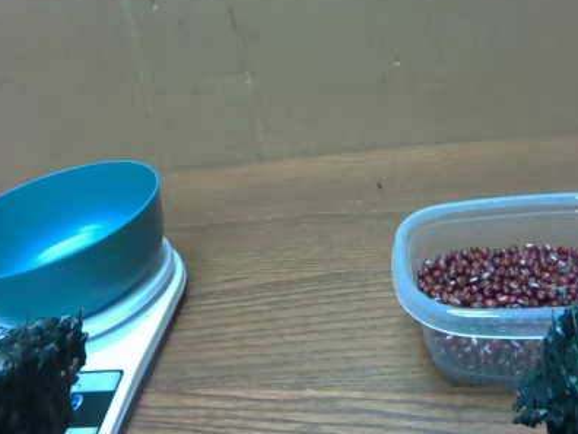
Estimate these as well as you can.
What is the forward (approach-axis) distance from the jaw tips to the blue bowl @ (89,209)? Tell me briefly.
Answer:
Around 31.4cm forward.
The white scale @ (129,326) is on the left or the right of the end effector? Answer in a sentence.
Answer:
For the white scale, it's left.
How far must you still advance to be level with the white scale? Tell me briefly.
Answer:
Roughly 19.8cm ahead of the tips.
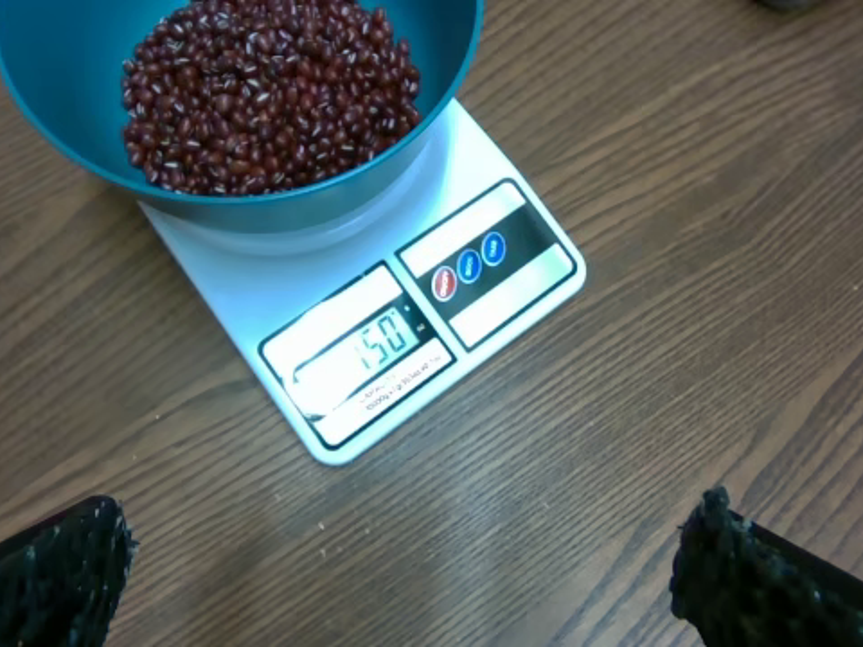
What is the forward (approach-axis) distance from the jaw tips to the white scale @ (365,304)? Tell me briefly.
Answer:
Around 16.3cm forward.
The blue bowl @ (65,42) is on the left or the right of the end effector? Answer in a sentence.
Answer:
For the blue bowl, it's left.
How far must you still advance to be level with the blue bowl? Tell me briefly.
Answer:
Roughly 17.3cm ahead of the tips.
